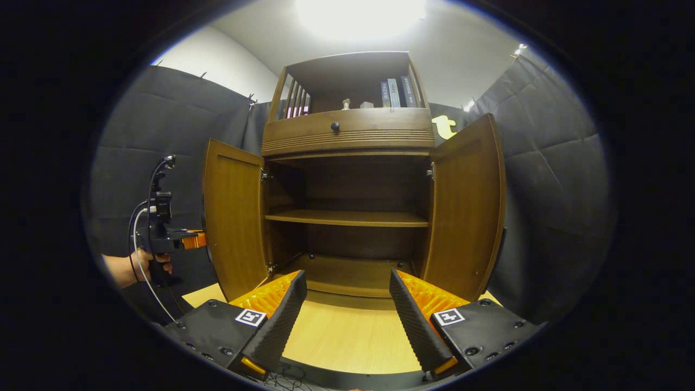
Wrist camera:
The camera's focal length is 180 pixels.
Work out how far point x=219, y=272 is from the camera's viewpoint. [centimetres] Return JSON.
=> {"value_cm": 31.4}
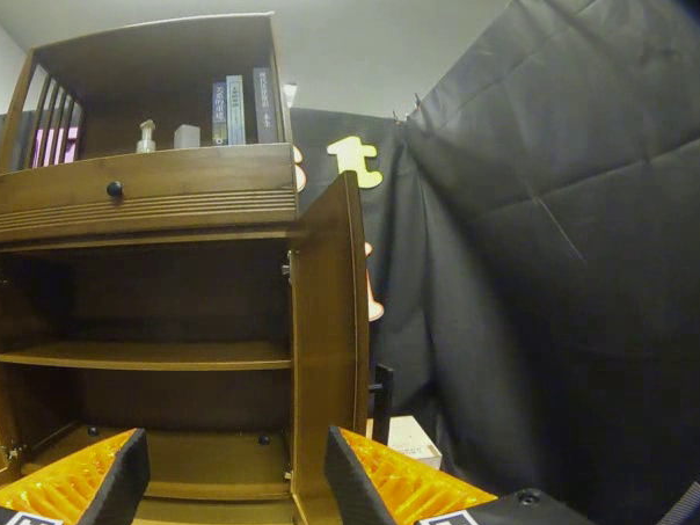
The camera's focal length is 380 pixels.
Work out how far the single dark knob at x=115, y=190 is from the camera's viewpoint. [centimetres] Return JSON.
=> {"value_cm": 47.2}
